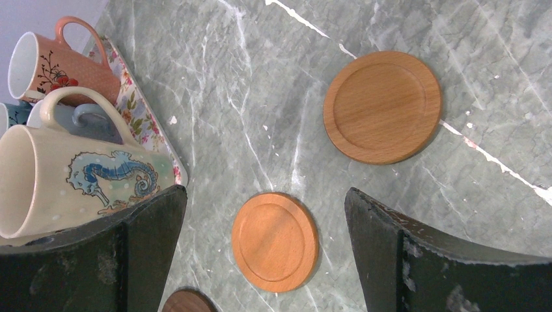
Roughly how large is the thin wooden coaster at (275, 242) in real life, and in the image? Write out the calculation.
Real size ≈ 8.9 cm
Edge pixels: (275, 192), (275, 292)
Size in pixels = 292 − 192 = 100 px
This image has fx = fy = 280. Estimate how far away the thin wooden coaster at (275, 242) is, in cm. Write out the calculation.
Distance from the camera = focal length × real size ÷ size in pixels = 280 × 8.9 ÷ 100 = 24.9 cm
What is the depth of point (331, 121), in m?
0.24
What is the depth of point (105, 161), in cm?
25.9
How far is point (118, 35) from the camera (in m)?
0.43
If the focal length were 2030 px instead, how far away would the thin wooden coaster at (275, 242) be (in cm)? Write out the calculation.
Distance from the camera = focal length × real size ÷ size in pixels = 2030 × 8.9 ÷ 100 = 180.7 cm
